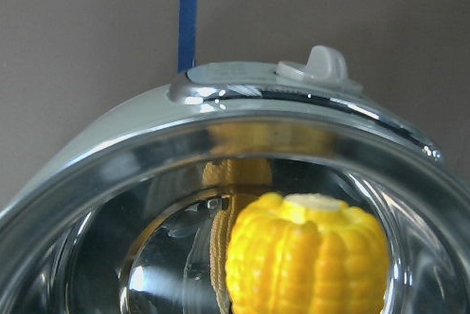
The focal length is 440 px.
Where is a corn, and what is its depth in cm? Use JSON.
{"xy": [308, 266], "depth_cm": 12.1}
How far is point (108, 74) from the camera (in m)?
0.26
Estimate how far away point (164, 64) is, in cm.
26.4
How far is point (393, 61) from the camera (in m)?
0.28
